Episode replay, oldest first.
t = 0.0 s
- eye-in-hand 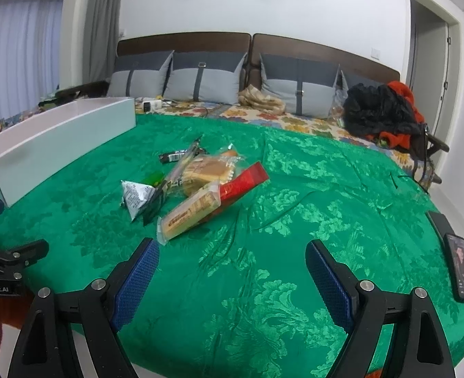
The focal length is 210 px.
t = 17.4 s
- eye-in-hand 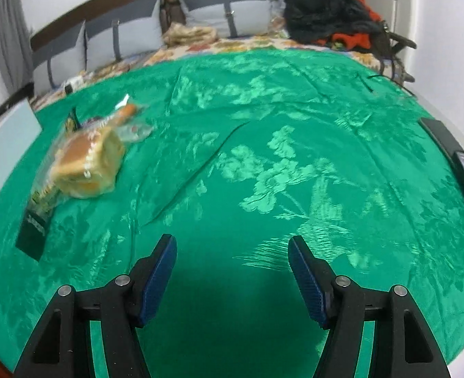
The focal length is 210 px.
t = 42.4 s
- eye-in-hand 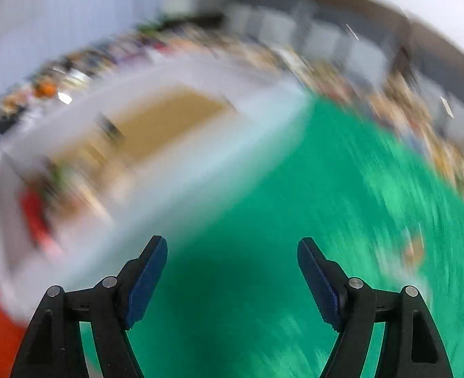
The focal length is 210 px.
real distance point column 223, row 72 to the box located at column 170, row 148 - 203 millimeters.
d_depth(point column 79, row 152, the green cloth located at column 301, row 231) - 51 millimeters.
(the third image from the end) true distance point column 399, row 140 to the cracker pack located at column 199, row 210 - 1286 millimeters.
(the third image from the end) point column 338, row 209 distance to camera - 336 millimeters.
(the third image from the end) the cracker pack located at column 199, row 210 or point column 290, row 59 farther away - Point column 290, row 59.
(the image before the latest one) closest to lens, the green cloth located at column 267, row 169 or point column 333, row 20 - The green cloth located at column 267, row 169.
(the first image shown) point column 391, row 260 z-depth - 234 millimeters.
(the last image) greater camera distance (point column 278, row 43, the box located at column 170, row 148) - Point column 278, row 43.
